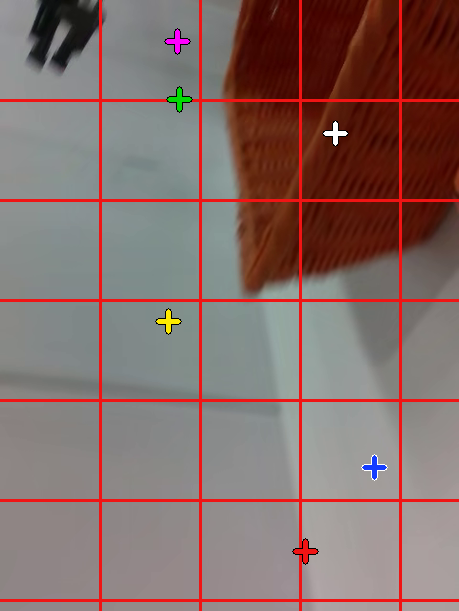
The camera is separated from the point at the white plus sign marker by 266 millimeters.
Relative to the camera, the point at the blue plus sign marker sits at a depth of 384 millimeters.
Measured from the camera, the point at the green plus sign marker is 947 millimeters away.
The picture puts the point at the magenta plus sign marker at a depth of 1119 millimeters.
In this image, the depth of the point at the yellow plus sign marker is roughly 580 millimeters.
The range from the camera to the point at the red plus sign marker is 453 millimeters.
